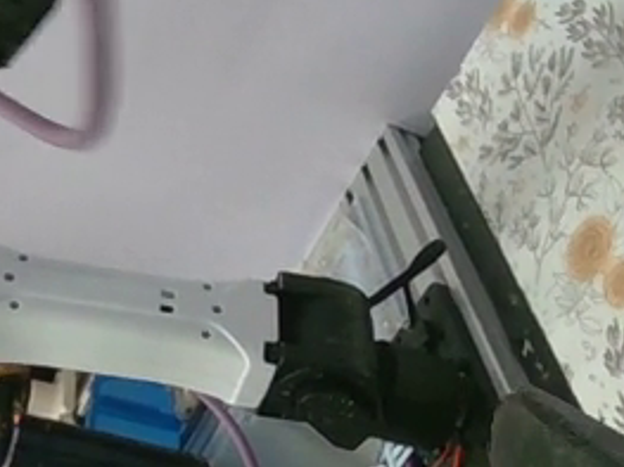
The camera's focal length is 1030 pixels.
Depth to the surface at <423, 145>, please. 86.3 centimetres
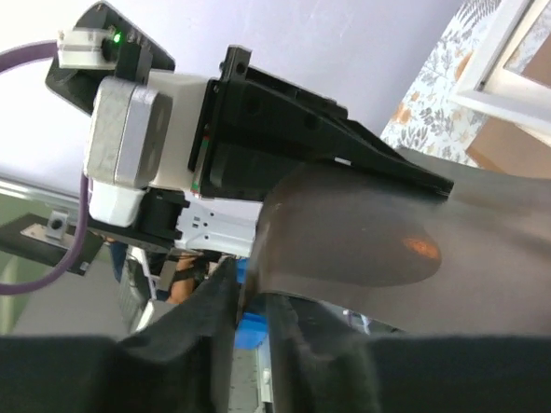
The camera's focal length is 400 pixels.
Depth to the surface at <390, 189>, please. 20.8 centimetres
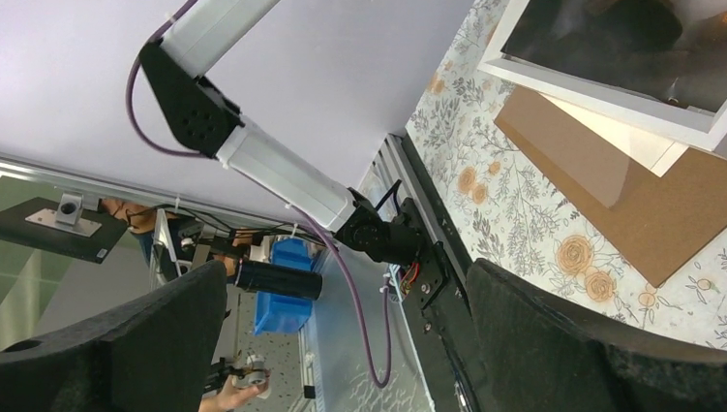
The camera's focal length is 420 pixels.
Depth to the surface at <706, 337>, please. 30.0 centimetres
